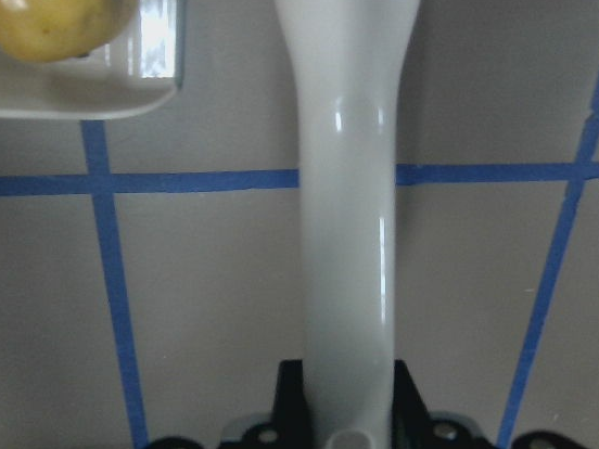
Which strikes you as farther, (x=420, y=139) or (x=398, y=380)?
(x=420, y=139)

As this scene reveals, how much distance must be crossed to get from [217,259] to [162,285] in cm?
3.3

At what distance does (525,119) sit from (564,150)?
29 mm

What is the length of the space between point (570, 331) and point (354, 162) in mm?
260

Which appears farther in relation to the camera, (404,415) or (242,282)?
(242,282)

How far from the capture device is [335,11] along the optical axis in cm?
10.8

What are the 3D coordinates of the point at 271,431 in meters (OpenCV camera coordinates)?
(-0.006, 0.047, 0.116)

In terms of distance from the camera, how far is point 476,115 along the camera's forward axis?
236mm

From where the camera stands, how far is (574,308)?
0.30 metres

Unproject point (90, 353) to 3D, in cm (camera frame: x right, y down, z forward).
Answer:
(-11.5, 7.1, 28.0)

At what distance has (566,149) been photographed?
25.0cm

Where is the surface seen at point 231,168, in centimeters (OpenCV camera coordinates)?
(-3.2, -2.7, 23.8)

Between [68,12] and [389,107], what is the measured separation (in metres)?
0.13

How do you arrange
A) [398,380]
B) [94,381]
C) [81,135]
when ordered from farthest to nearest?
1. [94,381]
2. [81,135]
3. [398,380]

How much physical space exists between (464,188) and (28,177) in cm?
21.0

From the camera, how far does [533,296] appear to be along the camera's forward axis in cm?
29.2

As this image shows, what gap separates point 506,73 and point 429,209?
75 millimetres

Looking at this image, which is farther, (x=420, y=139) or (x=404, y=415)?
(x=420, y=139)

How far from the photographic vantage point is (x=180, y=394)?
0.985ft

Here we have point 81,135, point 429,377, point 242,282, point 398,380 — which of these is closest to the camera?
point 398,380

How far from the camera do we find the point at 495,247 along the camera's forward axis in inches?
10.76

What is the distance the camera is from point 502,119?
9.40 inches

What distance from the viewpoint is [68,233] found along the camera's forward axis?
0.25 meters
